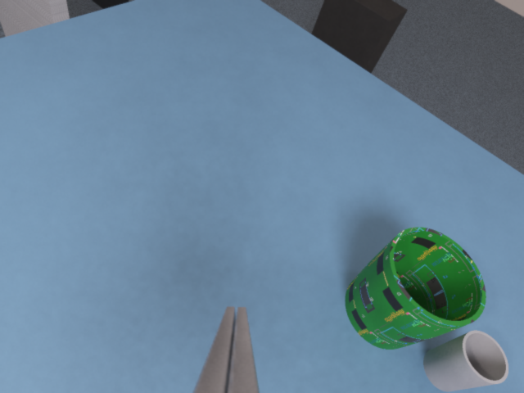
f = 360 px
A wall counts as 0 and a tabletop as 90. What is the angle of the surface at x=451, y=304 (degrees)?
2
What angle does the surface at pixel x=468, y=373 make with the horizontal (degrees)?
89
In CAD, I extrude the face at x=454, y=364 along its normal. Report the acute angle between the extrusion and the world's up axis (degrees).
88
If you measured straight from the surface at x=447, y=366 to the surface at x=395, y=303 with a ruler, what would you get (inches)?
4
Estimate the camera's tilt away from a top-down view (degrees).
38
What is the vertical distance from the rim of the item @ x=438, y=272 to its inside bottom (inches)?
4
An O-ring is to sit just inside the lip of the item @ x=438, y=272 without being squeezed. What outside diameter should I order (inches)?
3
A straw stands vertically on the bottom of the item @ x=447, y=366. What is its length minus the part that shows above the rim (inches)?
2
